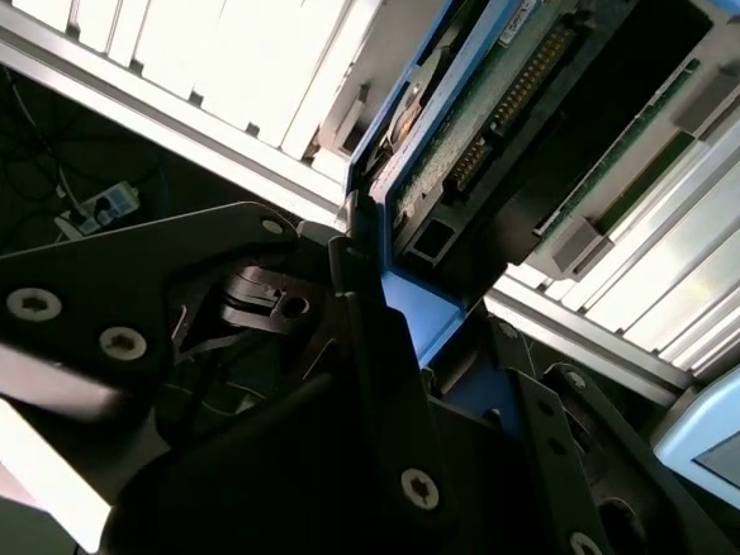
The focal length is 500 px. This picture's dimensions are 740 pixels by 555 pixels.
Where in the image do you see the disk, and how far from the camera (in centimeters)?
(515,86), 10.7 centimeters

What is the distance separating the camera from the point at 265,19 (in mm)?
293

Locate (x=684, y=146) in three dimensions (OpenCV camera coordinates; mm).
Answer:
(190, -79, 304)

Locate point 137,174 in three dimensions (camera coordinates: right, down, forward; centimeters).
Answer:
(-57.1, -25.4, 121.3)

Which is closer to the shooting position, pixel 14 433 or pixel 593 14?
pixel 14 433

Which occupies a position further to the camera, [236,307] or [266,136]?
[266,136]

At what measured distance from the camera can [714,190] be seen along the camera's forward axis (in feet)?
1.11

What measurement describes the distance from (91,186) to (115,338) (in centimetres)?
135.3

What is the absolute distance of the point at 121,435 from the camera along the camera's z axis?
66mm

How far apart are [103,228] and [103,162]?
17.1cm

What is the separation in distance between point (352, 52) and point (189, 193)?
1036 millimetres

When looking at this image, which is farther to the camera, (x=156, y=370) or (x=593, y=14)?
(x=593, y=14)

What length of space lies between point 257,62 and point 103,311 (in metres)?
0.27

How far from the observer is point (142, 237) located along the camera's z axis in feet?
0.29

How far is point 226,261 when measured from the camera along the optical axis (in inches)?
3.76

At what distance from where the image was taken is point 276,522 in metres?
0.06

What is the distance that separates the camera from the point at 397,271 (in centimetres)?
12.2

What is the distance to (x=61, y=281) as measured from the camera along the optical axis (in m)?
0.07
